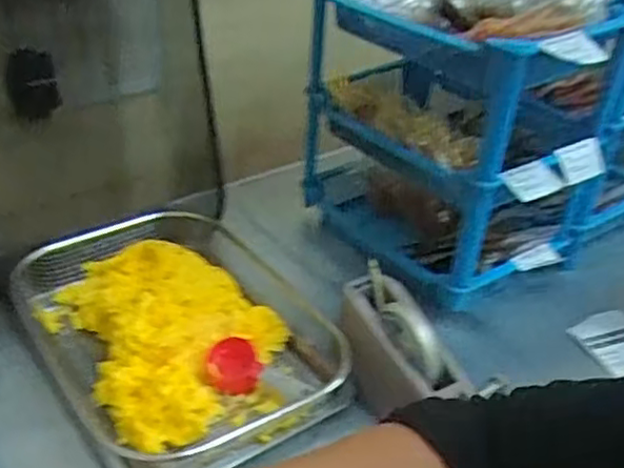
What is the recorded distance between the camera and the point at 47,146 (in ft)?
3.237

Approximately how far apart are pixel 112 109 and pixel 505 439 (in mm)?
805

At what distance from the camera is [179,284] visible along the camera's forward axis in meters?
0.814

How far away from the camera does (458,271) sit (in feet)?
2.834

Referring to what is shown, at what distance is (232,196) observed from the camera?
1054 mm

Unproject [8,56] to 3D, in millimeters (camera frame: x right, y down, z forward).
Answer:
(-393, -231, 890)

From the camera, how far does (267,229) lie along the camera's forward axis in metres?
1.000

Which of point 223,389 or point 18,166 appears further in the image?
point 18,166

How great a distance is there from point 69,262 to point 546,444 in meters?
0.633

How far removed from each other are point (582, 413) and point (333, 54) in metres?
0.673

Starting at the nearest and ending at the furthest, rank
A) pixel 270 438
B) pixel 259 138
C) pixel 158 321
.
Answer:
pixel 270 438
pixel 158 321
pixel 259 138

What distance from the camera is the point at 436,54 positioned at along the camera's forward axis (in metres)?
0.839

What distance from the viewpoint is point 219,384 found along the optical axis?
73.0cm

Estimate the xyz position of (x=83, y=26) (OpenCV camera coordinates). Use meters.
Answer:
(-0.302, -0.274, 0.920)

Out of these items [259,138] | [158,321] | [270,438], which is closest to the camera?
[270,438]

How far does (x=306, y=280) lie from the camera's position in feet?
3.073

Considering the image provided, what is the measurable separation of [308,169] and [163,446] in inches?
25.92

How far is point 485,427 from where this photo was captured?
374 millimetres

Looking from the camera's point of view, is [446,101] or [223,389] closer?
[223,389]

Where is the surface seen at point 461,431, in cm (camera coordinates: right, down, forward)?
(7.9, 10.5, 37.9)

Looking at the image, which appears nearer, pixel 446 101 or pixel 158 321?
pixel 158 321

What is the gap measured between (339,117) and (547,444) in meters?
0.567

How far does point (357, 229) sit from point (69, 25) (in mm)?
474
